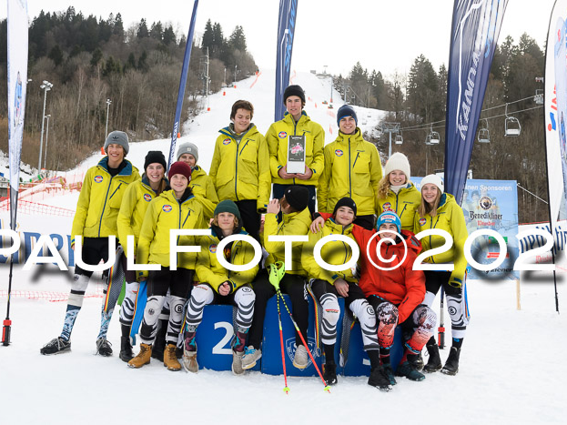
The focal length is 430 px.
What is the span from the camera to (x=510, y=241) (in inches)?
329

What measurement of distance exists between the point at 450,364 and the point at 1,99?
185 feet

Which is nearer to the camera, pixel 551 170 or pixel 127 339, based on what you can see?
pixel 127 339

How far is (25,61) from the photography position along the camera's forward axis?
4.49 m

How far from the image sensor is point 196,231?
3604mm

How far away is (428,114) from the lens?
143 ft

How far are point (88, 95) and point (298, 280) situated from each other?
50.7 metres

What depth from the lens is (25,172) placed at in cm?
3430

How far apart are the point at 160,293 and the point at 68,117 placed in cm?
4638

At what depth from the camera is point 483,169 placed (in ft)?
103

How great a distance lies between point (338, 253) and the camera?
348cm

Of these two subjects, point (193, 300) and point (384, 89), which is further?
point (384, 89)

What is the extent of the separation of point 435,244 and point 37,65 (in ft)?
202

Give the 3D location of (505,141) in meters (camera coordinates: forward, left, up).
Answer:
(31.28, -16.14, 5.16)

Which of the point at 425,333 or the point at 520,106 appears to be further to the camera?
the point at 520,106

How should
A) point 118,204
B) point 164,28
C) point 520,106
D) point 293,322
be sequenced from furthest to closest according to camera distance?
point 164,28
point 520,106
point 118,204
point 293,322

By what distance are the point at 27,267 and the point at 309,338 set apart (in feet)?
16.8

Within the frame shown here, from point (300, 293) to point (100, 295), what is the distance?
5.68 metres

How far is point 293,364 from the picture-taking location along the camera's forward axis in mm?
3452

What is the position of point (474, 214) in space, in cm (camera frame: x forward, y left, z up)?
(844, -374, -4)

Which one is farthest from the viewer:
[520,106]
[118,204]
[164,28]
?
[164,28]

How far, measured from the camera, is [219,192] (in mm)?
4120

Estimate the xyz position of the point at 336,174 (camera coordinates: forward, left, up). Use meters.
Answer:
(4.12, -0.50, 0.36)
